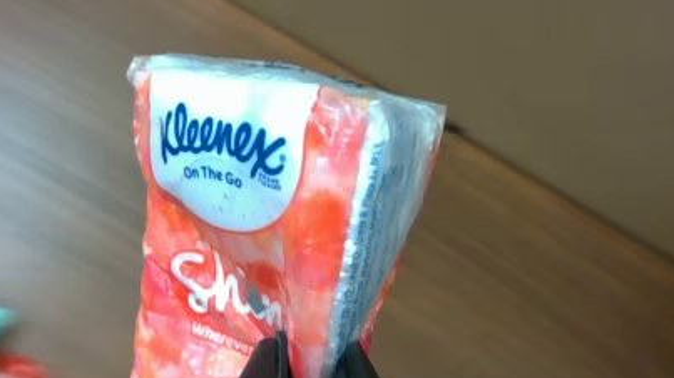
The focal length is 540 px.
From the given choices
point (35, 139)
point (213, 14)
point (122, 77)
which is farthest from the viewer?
point (213, 14)

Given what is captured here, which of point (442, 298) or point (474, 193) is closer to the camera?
point (442, 298)

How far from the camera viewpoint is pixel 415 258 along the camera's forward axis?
1.555 feet

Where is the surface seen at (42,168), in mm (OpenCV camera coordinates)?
(-246, -17, 440)

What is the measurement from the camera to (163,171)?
0.10 m

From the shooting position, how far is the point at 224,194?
0.309ft

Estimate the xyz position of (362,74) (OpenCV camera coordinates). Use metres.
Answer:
(0.024, -0.110, 0.519)

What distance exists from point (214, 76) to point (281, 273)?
36 millimetres

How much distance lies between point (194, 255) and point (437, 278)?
0.38 meters

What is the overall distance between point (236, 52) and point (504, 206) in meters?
0.29

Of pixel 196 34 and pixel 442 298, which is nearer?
pixel 442 298

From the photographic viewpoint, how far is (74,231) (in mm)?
428

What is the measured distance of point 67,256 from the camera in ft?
1.38

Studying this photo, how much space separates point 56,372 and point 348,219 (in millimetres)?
396

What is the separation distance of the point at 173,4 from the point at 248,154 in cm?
48.3

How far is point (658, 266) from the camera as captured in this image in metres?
0.51

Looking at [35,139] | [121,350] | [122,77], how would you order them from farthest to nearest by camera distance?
1. [122,77]
2. [35,139]
3. [121,350]

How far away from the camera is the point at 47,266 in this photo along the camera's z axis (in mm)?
415

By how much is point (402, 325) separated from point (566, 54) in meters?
0.24

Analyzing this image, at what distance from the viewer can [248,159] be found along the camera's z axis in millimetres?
89

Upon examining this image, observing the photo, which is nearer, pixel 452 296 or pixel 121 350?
pixel 121 350

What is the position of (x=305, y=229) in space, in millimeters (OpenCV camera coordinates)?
(-5, 6, 85)

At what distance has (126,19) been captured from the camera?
50.0 centimetres
